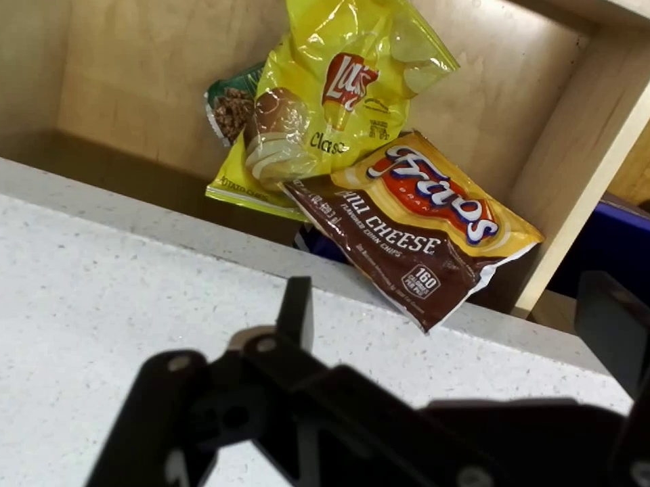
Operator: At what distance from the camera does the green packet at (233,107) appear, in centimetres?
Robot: About 35 centimetres.
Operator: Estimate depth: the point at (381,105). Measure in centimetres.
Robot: About 34 centimetres from the camera.
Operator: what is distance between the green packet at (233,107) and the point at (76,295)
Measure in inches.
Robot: About 6 inches apart.
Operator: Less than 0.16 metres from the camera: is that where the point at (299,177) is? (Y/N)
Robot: N.
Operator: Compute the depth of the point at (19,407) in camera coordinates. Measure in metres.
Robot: The camera is 0.30 metres from the point at (19,407).
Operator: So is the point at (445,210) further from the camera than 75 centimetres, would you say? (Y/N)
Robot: N.
